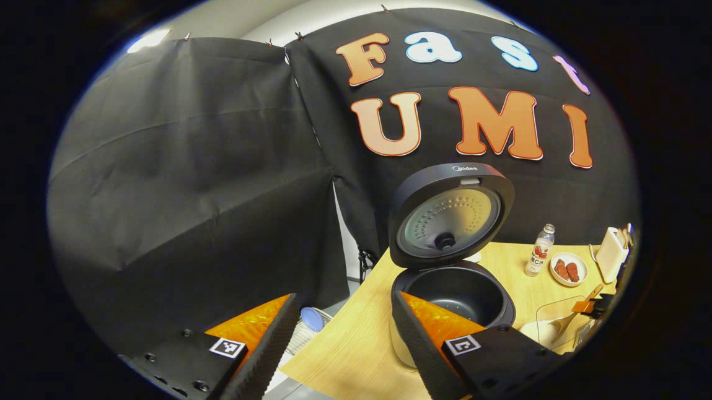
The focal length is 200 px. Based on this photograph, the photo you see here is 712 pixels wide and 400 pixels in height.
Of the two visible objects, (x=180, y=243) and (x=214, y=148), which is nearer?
(x=180, y=243)

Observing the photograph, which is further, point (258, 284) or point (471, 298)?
point (258, 284)

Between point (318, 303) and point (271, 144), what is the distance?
47.99 inches

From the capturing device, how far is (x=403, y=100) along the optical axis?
772mm

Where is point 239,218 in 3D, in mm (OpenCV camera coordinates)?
(-407, 71, 607)

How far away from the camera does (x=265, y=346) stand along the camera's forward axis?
6.2cm

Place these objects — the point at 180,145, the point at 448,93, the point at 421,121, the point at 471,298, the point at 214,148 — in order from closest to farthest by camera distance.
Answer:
the point at 471,298 → the point at 180,145 → the point at 214,148 → the point at 448,93 → the point at 421,121

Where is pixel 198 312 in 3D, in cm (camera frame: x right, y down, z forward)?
(-53.6, 43.5, 41.1)

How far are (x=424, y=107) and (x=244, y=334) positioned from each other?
925 millimetres

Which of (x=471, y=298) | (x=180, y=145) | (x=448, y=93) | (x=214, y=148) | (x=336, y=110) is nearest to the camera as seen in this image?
(x=471, y=298)

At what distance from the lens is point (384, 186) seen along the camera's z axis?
103.3 centimetres

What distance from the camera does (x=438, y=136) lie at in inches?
29.54

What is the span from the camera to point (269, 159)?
77.3cm

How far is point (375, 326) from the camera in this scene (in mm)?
419

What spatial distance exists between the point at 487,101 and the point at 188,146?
109.7 centimetres

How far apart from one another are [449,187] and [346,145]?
0.910m

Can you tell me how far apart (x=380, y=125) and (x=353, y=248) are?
0.944 metres

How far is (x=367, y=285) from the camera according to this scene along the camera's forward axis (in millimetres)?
603

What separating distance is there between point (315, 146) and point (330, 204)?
391mm

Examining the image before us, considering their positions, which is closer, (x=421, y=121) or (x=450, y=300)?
(x=450, y=300)

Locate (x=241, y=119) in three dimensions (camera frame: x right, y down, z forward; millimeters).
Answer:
(-462, -390, 661)

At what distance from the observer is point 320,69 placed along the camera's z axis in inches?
37.75

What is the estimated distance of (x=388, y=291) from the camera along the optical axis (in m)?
0.559
